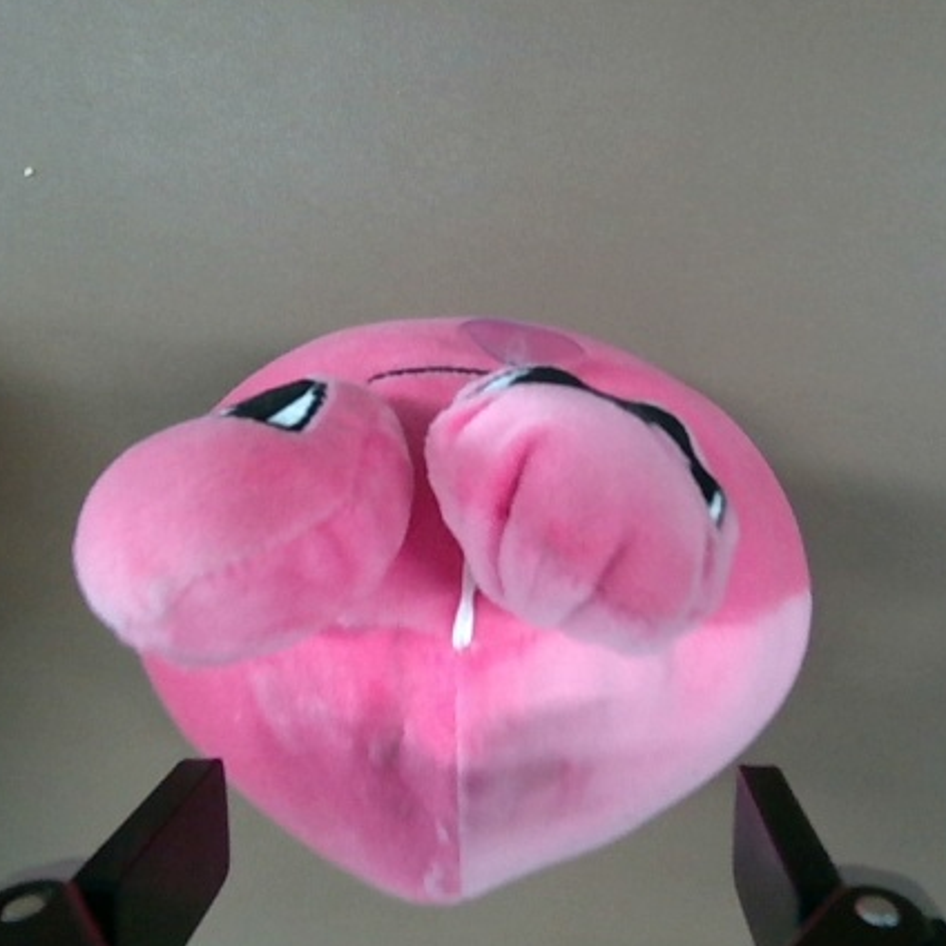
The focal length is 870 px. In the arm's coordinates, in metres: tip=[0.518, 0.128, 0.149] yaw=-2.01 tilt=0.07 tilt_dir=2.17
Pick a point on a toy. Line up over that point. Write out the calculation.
Toy: pixel (500, 652)
Where the gripper would land: (494, 762)
Offset right in the image: about 0.002 m
Offset up in the image: about 0.025 m
Image right, in the arm's axes = (cos(yaw), sin(yaw)) = (cos(-2.01), sin(-2.01)) = (-0.425, -0.905)
Image up, in the arm's axes = (-sin(yaw), cos(yaw)) = (0.905, -0.425)
Move = offset right * image right + offset up * image up = 0.002 * (-0.425, -0.905) + 0.025 * (0.905, -0.425) = (0.022, -0.012) m
Goal = tip + move = (0.518, 0.128) + (0.022, -0.012) = (0.540, 0.116) m
Distance to move = sqrt(0.022^2 + (-0.012)^2) = 0.025 m
Lined up before moving (within 0.02 m)? 0.025 >= 0.02, so no
